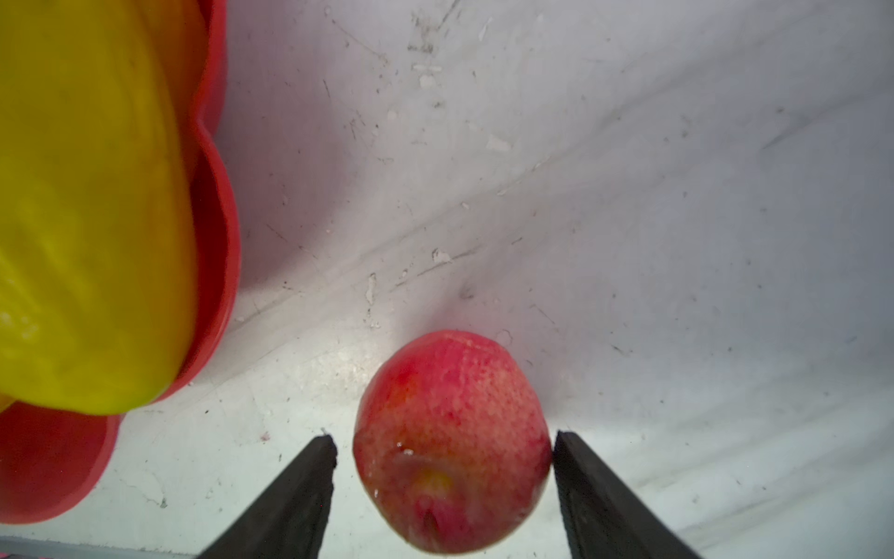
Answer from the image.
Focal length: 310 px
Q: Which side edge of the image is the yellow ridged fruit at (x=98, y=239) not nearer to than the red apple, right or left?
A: right
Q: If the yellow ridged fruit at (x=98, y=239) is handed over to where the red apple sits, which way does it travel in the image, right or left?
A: right
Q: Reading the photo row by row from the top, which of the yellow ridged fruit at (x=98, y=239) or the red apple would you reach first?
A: the yellow ridged fruit
